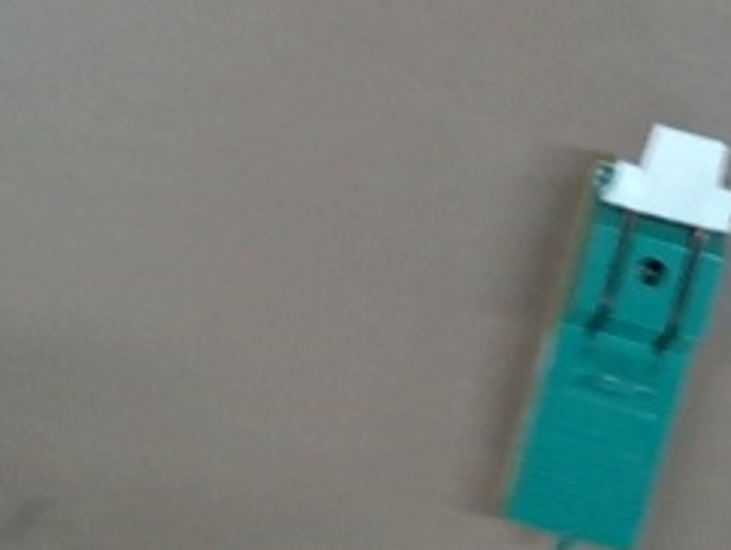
[INFO] length estimate for the load switch: 5.3 inches.
[INFO] camera range to the load switch: 14.4 inches.
[INFO] the load switch aperture needed: 1.7 inches.
